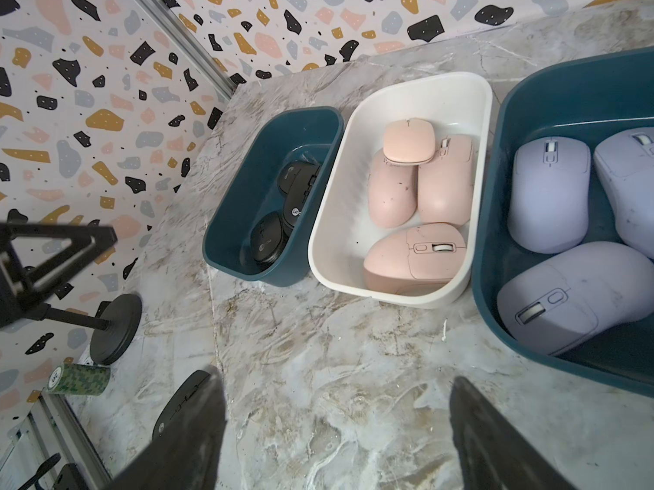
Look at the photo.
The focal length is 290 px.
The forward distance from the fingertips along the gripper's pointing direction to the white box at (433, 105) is 315mm.
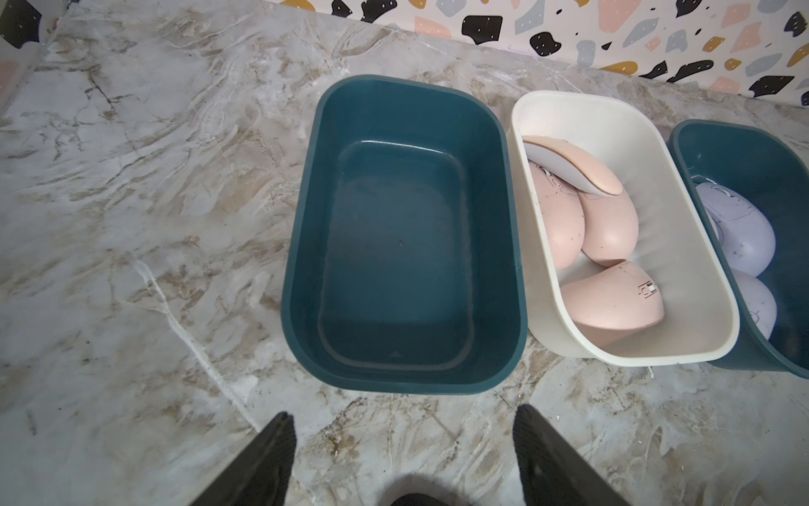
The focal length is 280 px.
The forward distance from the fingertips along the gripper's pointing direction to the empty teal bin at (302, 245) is 116mm.
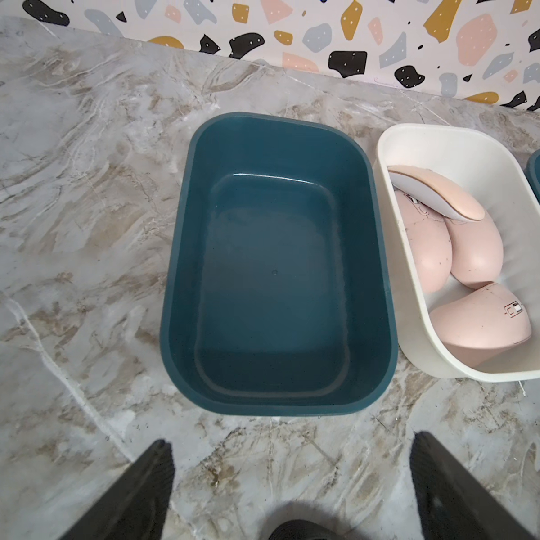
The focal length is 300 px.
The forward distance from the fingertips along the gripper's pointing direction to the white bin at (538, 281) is 196mm.
